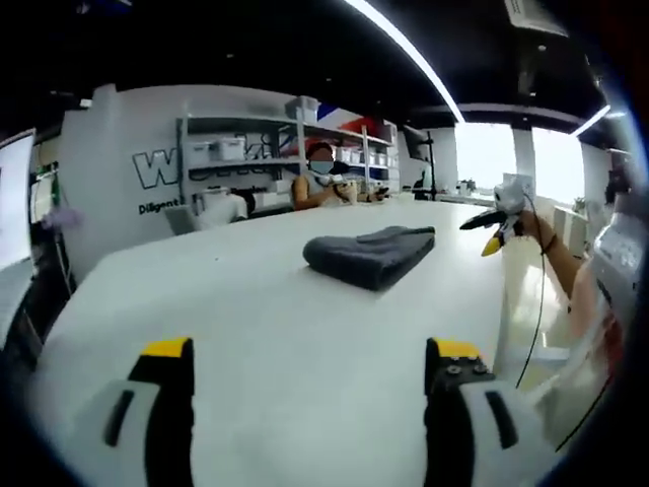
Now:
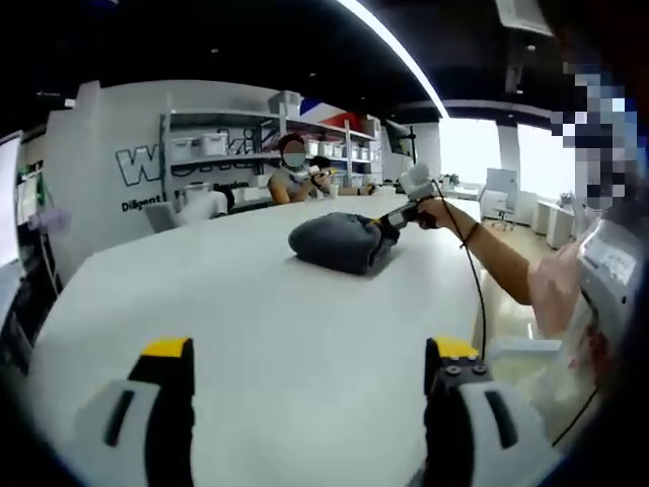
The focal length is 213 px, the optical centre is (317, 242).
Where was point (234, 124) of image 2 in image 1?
[252, 129]
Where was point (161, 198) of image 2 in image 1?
[179, 201]
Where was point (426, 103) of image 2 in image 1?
[442, 108]
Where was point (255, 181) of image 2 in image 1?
[273, 186]
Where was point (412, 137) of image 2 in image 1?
[429, 142]
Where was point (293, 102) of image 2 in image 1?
[310, 108]
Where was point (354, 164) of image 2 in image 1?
[372, 170]
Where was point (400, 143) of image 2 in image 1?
[418, 149]
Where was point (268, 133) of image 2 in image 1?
[285, 138]
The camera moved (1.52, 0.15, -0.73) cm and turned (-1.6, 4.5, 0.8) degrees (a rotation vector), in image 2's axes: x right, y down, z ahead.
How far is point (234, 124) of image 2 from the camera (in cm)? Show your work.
In image 1: (252, 129)
Lens distortion: too large to triangulate
Estimated depth ≈ 251.0 cm
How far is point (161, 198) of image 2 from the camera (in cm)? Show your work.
In image 1: (179, 201)
Lens distortion: too large to triangulate
Estimated depth ≈ 206.8 cm
